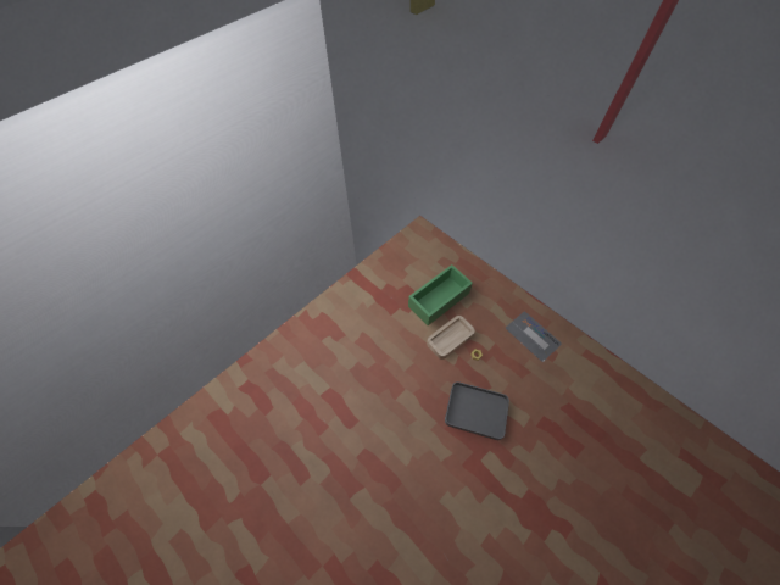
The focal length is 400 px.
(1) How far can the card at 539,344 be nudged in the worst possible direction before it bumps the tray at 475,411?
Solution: 10 cm.
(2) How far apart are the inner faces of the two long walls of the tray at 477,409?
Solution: 7 cm.
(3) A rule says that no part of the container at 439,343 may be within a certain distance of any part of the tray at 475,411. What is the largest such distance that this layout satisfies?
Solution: 5 cm.
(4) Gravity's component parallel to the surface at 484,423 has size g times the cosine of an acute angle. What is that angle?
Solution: 90°.
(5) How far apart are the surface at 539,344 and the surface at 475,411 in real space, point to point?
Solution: 17 cm.
